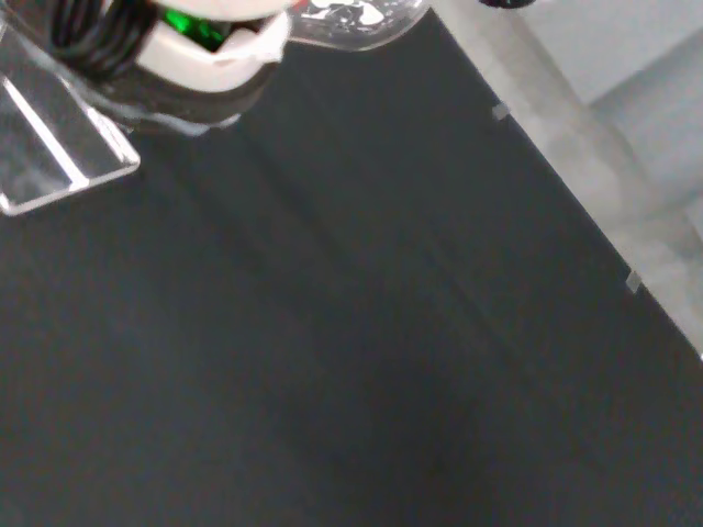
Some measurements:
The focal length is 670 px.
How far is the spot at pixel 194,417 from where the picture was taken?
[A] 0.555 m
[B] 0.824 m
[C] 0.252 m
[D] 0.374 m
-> D
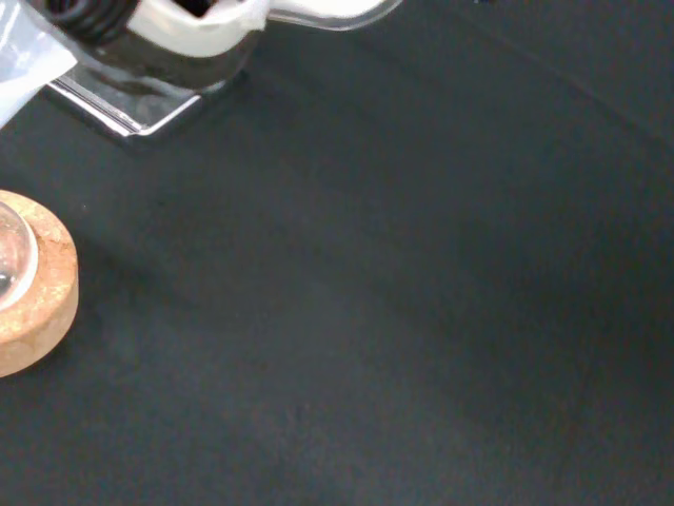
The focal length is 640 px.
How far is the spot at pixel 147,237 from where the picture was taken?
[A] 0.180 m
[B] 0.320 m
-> B
